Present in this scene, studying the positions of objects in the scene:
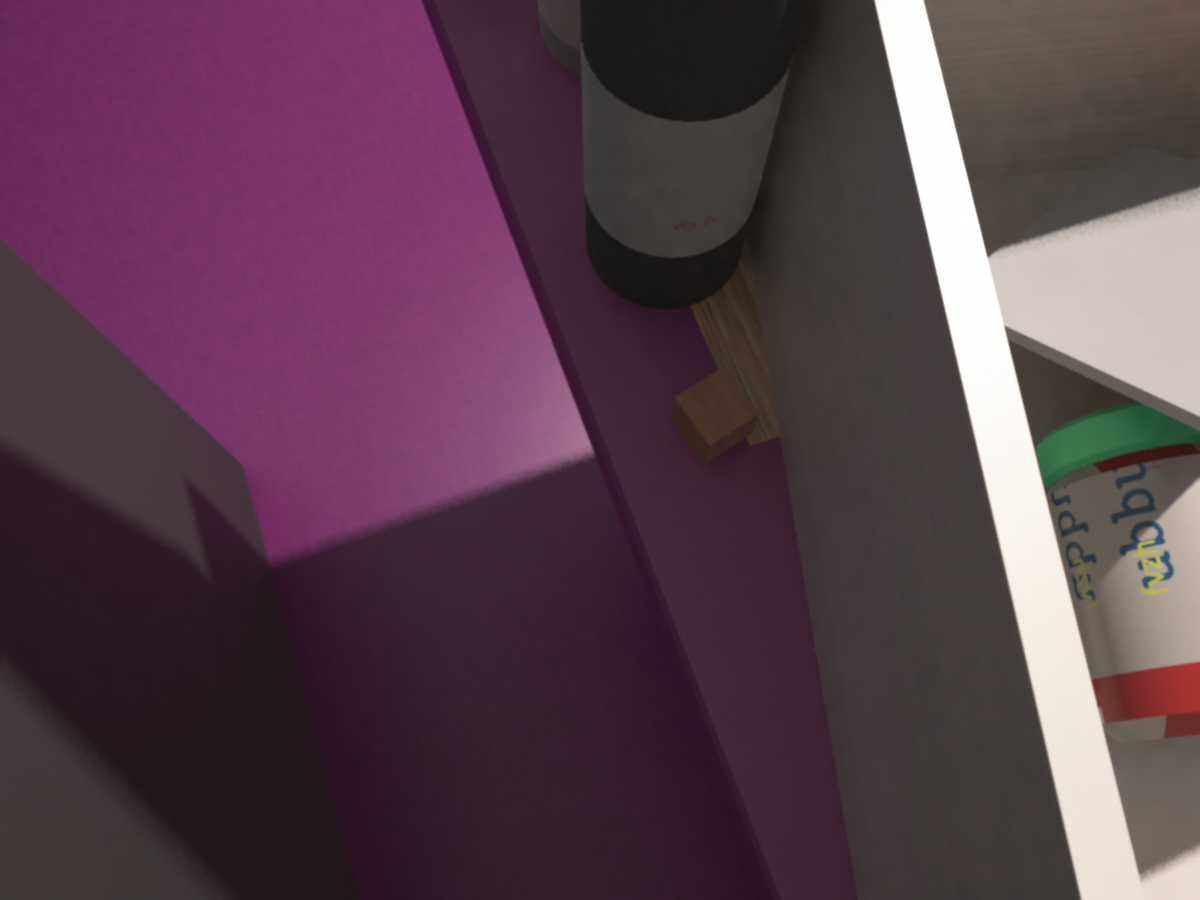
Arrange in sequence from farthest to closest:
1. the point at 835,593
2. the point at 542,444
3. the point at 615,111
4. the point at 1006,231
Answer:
1. the point at 542,444
2. the point at 1006,231
3. the point at 835,593
4. the point at 615,111

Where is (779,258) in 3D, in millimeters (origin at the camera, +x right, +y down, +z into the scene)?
(60, -64, 351)

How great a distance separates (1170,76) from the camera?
35.8 cm

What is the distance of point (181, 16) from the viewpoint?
1.348 meters

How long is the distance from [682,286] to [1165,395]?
16.1cm

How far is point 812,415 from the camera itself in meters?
0.327

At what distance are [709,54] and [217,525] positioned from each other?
825 mm

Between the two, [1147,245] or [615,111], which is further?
[1147,245]

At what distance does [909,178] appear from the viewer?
0.724 ft

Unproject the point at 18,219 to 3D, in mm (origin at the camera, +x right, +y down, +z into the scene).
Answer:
(-691, -274, 1256)

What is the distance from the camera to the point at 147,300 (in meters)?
1.223

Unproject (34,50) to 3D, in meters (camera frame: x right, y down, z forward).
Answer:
(-0.713, -0.503, 1.332)

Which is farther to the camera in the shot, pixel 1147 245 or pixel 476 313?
pixel 476 313

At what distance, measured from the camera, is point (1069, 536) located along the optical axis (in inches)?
12.82

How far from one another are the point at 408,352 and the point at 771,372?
870 millimetres

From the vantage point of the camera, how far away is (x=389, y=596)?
1.115 metres

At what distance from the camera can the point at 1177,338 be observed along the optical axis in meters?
0.293

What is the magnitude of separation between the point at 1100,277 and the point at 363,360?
3.204 ft

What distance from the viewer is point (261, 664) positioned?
3.151 ft

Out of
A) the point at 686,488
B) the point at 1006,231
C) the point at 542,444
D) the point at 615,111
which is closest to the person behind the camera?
the point at 615,111

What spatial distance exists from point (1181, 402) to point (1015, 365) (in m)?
0.108

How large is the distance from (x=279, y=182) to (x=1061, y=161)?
1056mm

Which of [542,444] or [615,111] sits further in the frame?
[542,444]
